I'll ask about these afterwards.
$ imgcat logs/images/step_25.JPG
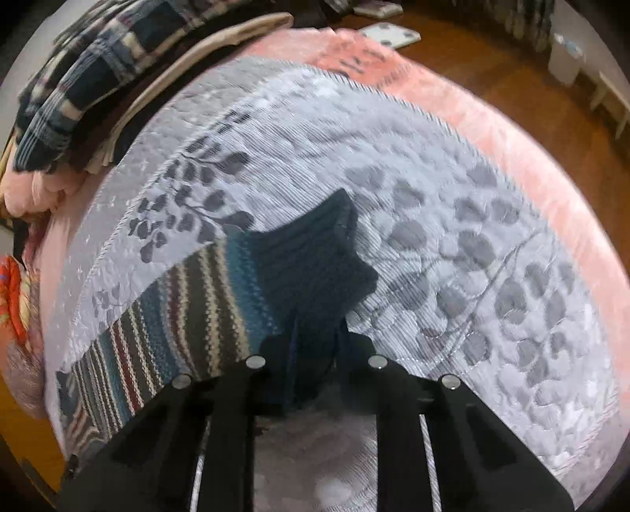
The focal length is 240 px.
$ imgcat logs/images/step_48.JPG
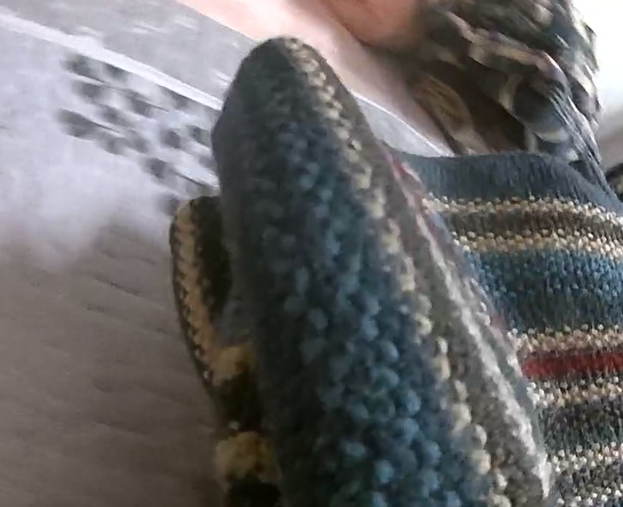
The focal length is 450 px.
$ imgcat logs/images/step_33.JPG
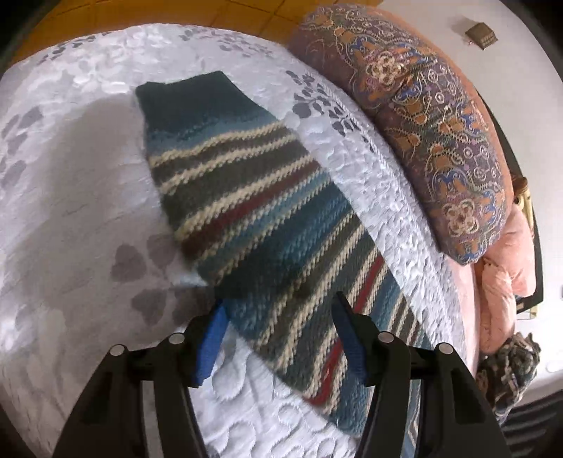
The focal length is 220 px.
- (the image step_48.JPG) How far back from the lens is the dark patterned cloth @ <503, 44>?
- The depth is 57.1 cm.
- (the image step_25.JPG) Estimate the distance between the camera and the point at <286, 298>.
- Looks like 13.1 cm.
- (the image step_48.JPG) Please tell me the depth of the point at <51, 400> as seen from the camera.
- 14.3 cm.
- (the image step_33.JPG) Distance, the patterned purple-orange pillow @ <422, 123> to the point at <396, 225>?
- 19.0 cm or so.
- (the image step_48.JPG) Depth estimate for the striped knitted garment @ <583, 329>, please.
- Roughly 12.9 cm from the viewpoint.
